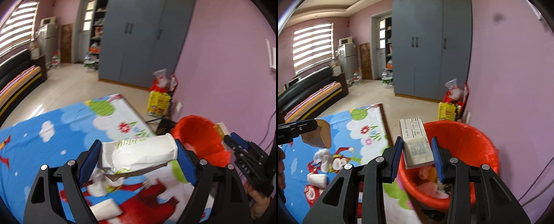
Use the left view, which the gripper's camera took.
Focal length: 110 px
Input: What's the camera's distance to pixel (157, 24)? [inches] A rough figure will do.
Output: The camera is 41 inches from pixel (157, 24).
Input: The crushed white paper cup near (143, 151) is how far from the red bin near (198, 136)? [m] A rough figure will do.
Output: My estimate is 0.45 meters.
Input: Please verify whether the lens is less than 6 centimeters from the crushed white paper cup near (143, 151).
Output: No.
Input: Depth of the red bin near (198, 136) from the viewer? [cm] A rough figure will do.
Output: Estimated at 44 centimeters.
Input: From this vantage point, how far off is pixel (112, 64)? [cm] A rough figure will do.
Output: 151 centimeters or so.
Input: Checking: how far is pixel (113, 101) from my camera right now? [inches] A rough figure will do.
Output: It's 16 inches away.
